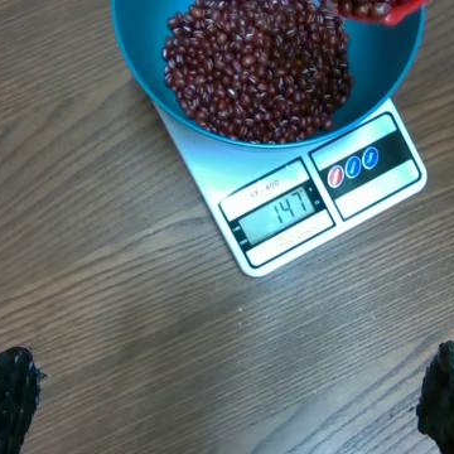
- how far left-right is the white scale at column 290, row 196 relative to the hand
I need it in centimeters. A rough figure will do. Use a full sentence.
- The lateral shift required before the jaws line up with the white scale at column 290, row 196 is 4 cm to the right.
- My fingers need to get to the blue bowl at column 382, row 46. Left or right, up or down, forward or back, by how much each (centimeters)? A rough figure will do. Use a full sentence.
- Using the gripper's own axes, the move from the fingertips to the blue bowl at column 382, row 46 is 9 cm to the right, 6 cm up and 20 cm forward.
- How far is the white scale at column 290, row 196 in front of your fingers, counting only the direction they point (centimeters)? A rough figure will do. Use a full sentence.
- The forward distance from the fingertips along the gripper's axis to the white scale at column 290, row 196 is 20 cm.
